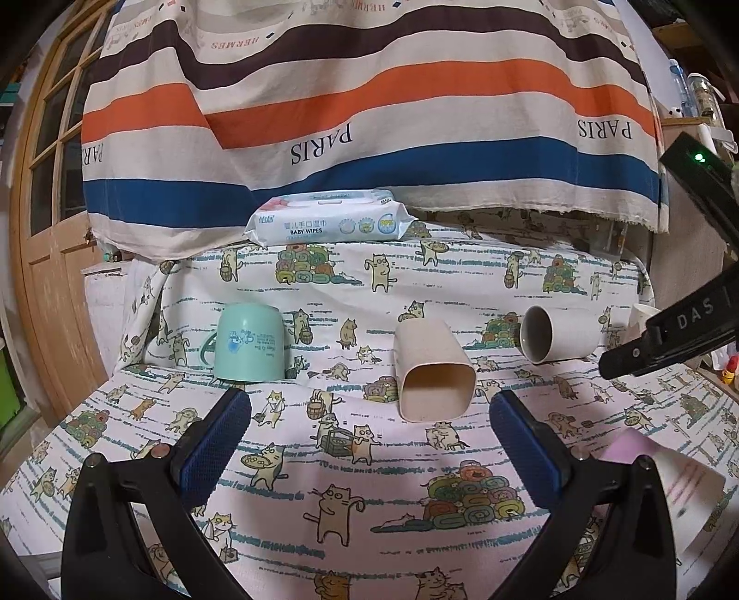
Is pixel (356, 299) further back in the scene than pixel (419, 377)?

yes

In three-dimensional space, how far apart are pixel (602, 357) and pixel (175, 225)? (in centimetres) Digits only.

47.1

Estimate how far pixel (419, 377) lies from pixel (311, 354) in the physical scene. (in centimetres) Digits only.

15.3

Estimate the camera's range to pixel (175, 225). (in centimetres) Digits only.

30.8

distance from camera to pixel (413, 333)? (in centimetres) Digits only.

29.0

